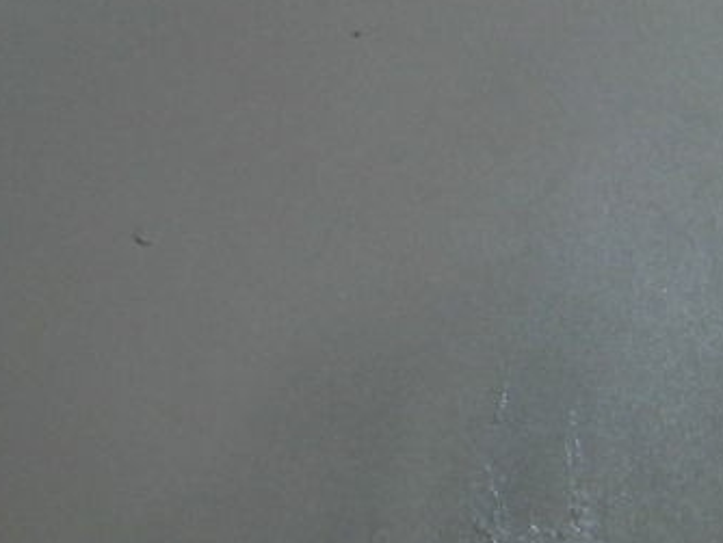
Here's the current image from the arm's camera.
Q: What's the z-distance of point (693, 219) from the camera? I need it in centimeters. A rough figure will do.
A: Approximately 27 cm.
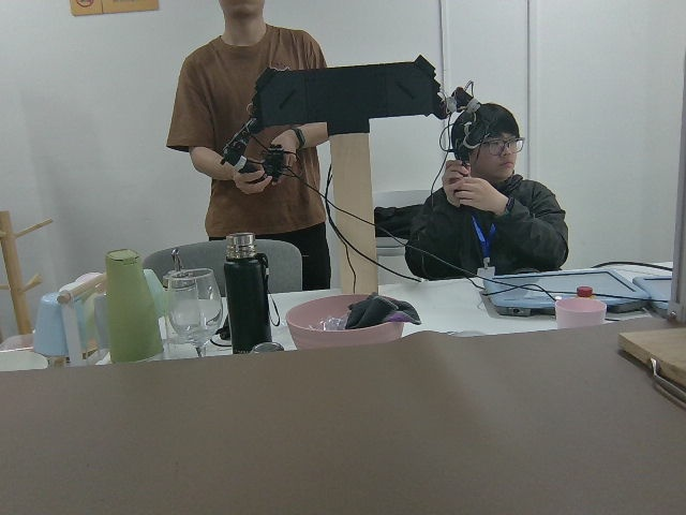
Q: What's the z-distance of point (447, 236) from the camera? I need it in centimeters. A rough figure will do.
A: Approximately 143 cm.
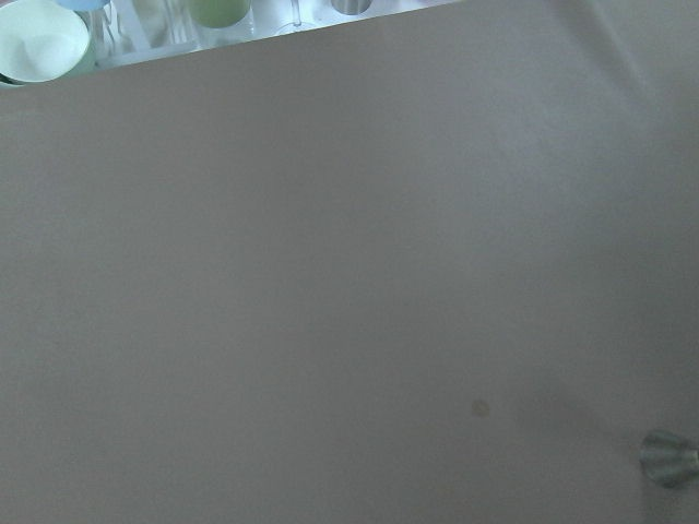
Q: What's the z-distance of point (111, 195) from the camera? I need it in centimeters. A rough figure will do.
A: Approximately 48 cm.
